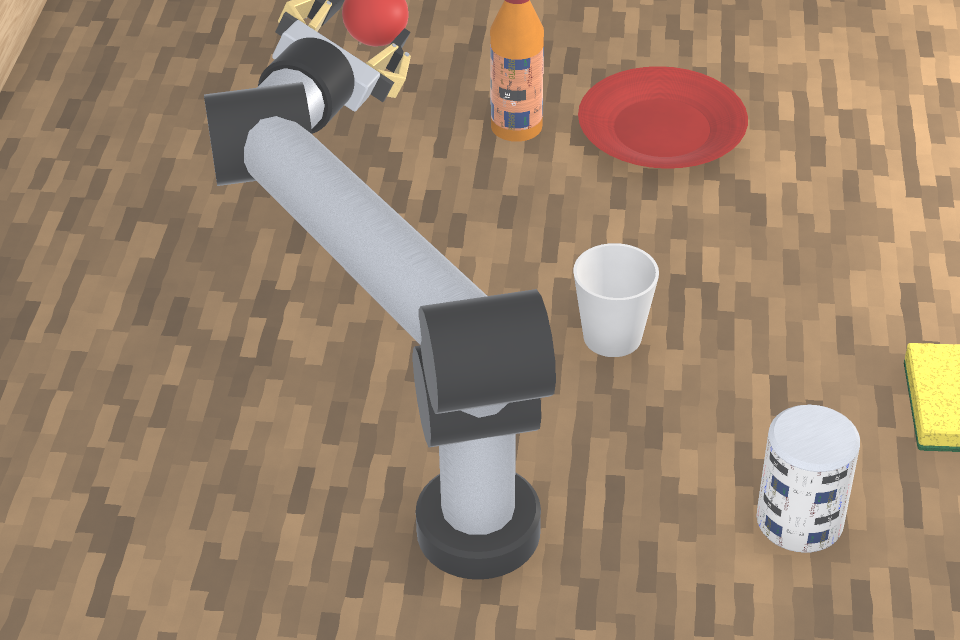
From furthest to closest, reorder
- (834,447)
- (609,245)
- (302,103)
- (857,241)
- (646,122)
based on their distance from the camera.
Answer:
1. (646,122)
2. (857,241)
3. (609,245)
4. (302,103)
5. (834,447)

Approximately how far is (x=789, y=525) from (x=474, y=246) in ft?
1.563

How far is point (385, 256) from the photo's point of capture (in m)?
1.362

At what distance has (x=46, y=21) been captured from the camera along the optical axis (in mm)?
2086

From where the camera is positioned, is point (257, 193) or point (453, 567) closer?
point (453, 567)

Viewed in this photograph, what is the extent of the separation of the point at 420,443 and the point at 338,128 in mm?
477

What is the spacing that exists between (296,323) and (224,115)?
26.0 cm

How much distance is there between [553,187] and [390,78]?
248mm

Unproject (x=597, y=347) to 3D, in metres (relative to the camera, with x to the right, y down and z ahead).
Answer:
(0.110, 0.026, 1.661)

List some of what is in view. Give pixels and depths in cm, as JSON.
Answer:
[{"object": "plate", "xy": [663, 117], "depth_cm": 192.9}]

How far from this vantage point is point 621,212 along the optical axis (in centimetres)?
181.9

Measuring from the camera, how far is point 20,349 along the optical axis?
1.682m

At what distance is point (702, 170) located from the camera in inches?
73.54

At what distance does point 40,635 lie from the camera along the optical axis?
143.9 centimetres

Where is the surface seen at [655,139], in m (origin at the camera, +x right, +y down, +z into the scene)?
(0.188, -0.194, 1.901)

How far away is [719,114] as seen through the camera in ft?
6.308

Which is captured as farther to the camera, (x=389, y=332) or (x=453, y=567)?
(x=389, y=332)

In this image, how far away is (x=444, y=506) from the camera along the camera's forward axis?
4.811 ft
